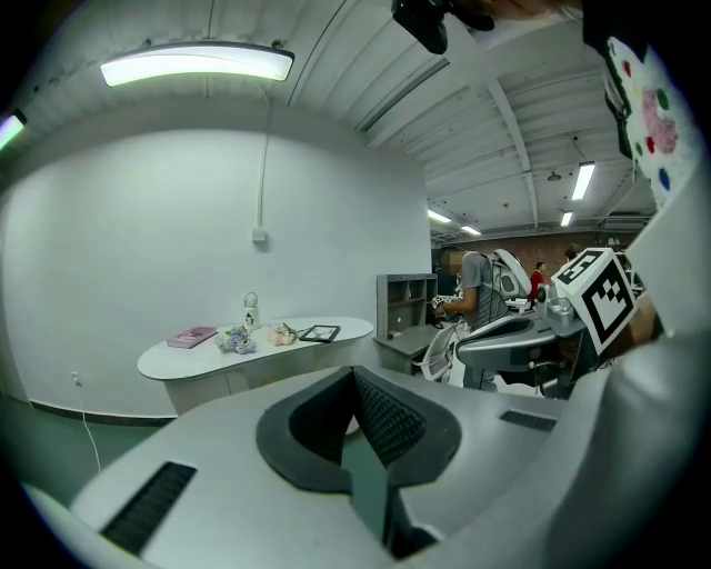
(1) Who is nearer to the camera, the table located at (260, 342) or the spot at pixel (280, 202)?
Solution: table located at (260, 342)
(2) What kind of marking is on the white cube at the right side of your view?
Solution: Black-and-white square marker patterns
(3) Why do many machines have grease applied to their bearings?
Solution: Grease reduces friction and wear between the moving parts.
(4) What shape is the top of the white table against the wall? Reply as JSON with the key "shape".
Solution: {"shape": "elongated oval"}
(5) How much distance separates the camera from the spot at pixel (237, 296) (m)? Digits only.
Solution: 0.94
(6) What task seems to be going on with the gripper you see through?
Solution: Unclear; perhaps handling items on the white table
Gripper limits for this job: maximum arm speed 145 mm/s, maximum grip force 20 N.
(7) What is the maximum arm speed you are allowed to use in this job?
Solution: 145 mm/s
